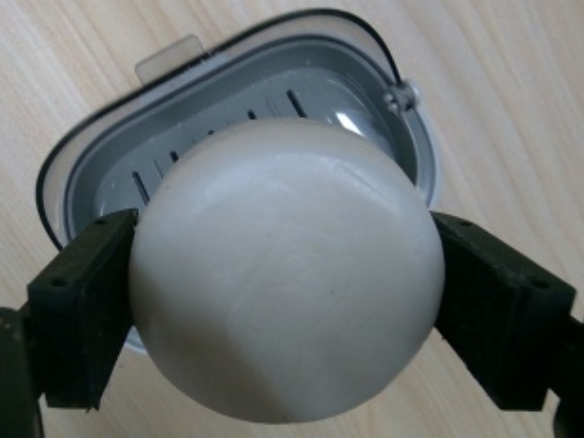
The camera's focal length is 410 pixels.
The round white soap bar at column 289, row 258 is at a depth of 8 centimetres.
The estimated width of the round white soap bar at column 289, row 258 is 6 centimetres.
